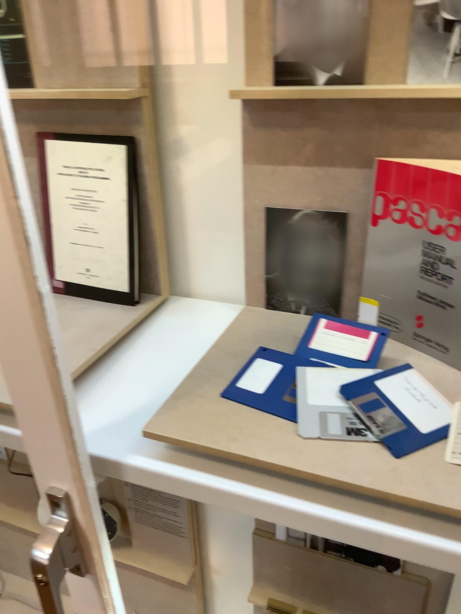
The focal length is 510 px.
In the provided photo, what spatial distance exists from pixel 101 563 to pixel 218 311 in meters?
0.36

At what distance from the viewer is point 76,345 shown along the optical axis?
2.05 ft

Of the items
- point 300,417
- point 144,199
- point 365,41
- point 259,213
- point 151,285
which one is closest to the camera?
point 300,417

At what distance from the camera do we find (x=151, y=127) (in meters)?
0.70

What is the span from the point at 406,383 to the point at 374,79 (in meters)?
0.34

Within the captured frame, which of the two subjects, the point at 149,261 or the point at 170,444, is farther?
the point at 149,261

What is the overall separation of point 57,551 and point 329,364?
1.10ft

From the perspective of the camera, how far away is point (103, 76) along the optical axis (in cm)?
68

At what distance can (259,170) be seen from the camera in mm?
651

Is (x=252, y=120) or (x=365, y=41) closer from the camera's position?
(x=365, y=41)

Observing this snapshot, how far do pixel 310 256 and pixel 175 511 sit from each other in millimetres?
653

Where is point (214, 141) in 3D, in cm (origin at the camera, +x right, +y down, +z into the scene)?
(-2, -22, 70)

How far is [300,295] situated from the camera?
696 mm

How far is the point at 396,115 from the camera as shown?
1.88 ft

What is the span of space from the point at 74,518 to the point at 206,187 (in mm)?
457

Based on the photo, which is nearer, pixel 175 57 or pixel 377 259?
pixel 377 259

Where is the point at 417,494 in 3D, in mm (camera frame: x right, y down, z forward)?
(153, 158, 416)

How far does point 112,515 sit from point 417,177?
0.93 m

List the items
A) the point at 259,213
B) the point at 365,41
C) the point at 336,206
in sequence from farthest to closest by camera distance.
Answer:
the point at 259,213, the point at 336,206, the point at 365,41

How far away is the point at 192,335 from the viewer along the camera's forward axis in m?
0.71

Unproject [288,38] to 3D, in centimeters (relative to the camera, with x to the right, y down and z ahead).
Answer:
(7, -30, 58)

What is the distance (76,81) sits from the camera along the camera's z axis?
2.24ft

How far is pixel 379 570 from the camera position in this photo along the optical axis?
36.0 inches
